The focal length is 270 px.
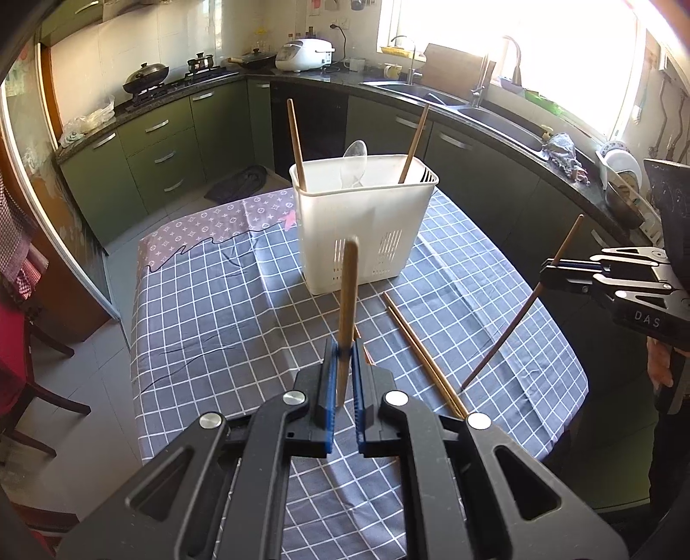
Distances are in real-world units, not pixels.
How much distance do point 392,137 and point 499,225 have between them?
1.707 feet

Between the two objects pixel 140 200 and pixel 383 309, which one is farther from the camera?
pixel 140 200

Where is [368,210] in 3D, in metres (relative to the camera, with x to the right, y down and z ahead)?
(0.024, -0.069, 0.246)

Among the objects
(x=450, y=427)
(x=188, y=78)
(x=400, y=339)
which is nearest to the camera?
(x=450, y=427)

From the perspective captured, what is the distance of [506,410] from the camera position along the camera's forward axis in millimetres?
252

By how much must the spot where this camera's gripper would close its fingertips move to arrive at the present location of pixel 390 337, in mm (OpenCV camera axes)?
(57, 32, 180)

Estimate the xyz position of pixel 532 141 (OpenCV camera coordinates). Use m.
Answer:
(0.819, -0.610, 0.804)

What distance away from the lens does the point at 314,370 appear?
0.321ft

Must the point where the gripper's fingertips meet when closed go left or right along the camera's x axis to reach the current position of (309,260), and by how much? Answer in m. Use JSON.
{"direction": "left", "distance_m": 0.035}

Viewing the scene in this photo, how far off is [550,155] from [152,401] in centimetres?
120.0

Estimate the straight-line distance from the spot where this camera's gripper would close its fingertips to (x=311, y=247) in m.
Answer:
0.155

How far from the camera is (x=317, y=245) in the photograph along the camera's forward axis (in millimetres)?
265

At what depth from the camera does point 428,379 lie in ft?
0.918

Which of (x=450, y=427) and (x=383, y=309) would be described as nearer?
(x=450, y=427)

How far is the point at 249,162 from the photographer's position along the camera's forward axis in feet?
5.806

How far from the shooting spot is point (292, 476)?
0.207 meters

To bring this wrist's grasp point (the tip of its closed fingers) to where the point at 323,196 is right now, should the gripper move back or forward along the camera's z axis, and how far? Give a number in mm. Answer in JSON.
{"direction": "forward", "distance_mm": 86}

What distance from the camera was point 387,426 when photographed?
7.2 centimetres

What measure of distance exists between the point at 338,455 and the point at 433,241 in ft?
1.140

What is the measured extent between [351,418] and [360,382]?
0.629 ft

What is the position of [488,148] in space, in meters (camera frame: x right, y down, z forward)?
(0.460, -0.423, 0.668)

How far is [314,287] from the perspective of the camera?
0.324m

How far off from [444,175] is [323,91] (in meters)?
0.672

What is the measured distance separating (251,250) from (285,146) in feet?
4.313

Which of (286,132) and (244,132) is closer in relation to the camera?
(286,132)

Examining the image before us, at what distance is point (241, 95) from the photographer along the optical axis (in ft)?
4.312

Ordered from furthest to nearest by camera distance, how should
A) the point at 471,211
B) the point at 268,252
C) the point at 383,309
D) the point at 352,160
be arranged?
the point at 471,211 > the point at 268,252 > the point at 383,309 > the point at 352,160
